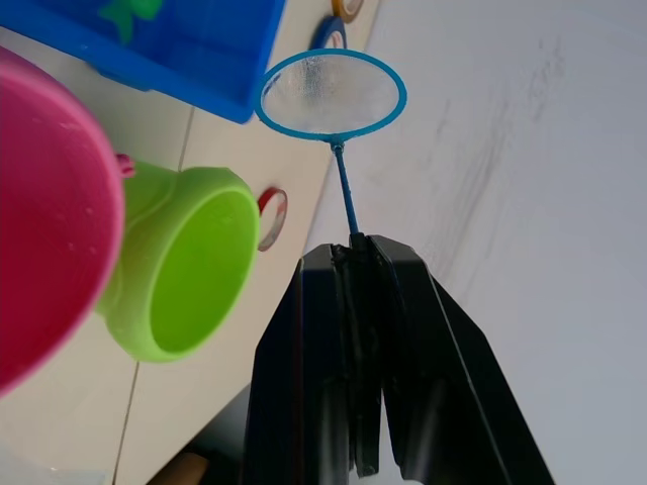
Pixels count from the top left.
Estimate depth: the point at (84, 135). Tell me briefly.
About 13.0 centimetres.
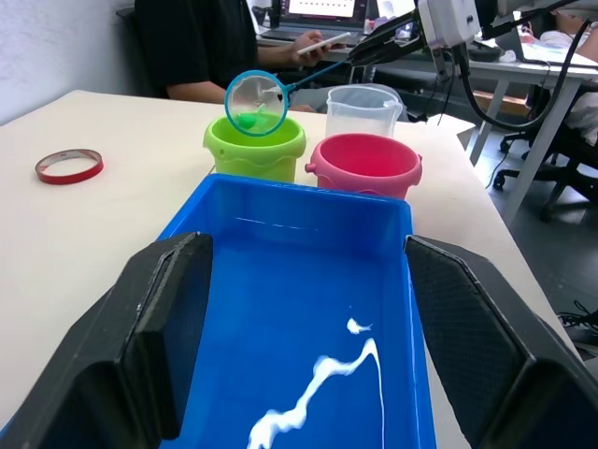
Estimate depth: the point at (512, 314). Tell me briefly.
About 6.1 centimetres.
